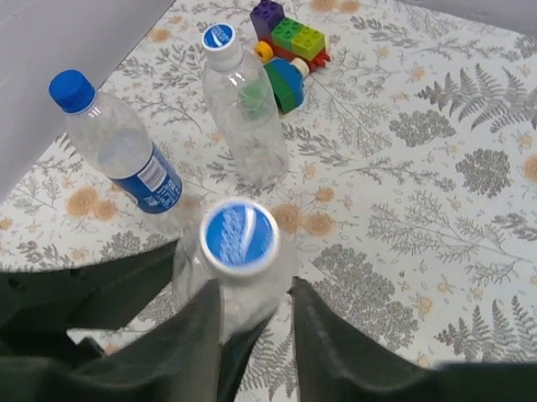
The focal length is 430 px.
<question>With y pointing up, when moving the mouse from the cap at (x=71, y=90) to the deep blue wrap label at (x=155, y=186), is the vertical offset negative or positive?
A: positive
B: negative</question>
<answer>B</answer>
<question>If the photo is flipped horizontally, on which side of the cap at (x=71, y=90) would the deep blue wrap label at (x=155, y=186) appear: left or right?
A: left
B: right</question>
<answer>A</answer>
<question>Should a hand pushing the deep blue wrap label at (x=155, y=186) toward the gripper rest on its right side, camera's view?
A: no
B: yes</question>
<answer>A</answer>
